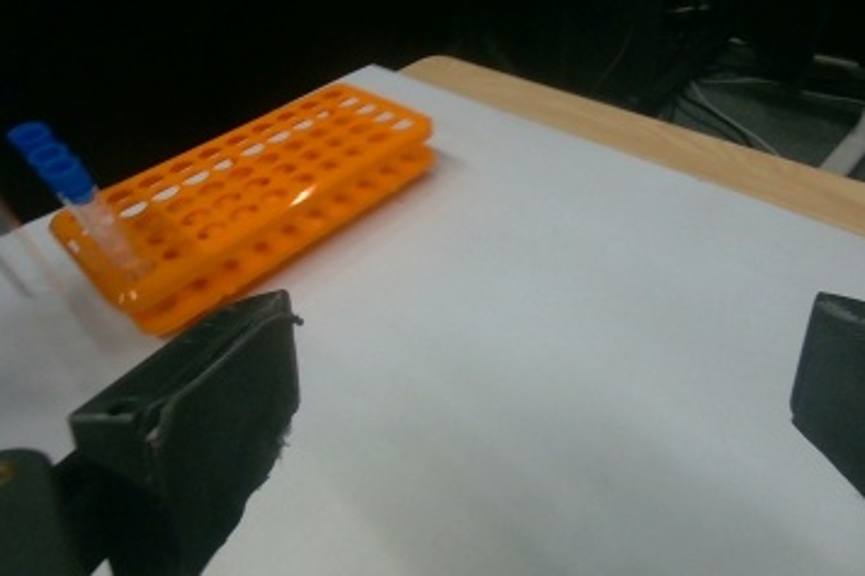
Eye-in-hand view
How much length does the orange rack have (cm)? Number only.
24.1
